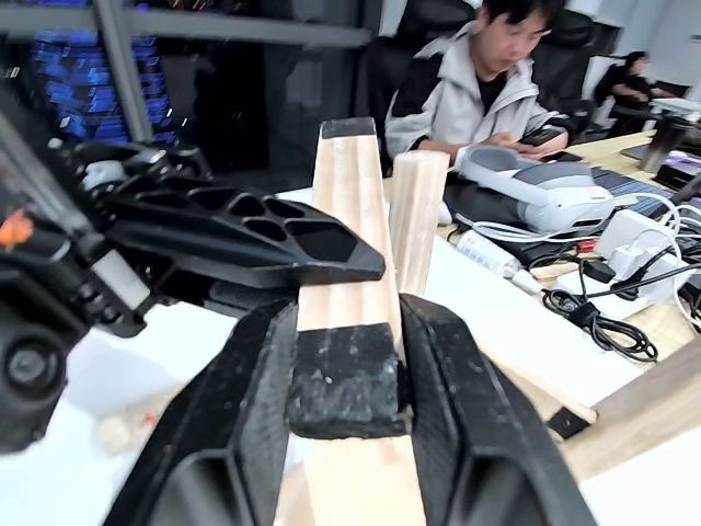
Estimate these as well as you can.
The distance between the lens and the point at (628, 214) is 20.3 inches.
The point at (573, 256) has a depth from the camera of 22.0 inches.
Comparing the point at (684, 127) and the point at (513, 235), the smaller distance from the camera belongs to the point at (513, 235).
